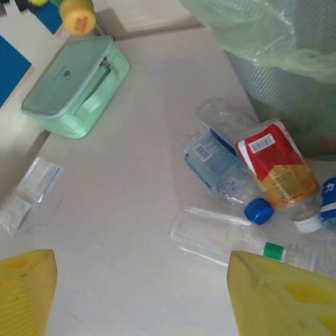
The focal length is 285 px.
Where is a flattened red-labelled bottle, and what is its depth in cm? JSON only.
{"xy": [269, 162], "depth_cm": 30.9}
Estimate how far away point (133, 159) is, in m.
0.559
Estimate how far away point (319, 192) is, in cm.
31.1
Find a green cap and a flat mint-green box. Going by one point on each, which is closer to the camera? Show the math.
Green cap: at (274, 251), depth ~ 30.8 cm
Flat mint-green box: at (78, 86), depth ~ 64.4 cm
Compare the depths: 30.8 < 64.4
Answer: green cap
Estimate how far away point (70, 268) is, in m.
0.506
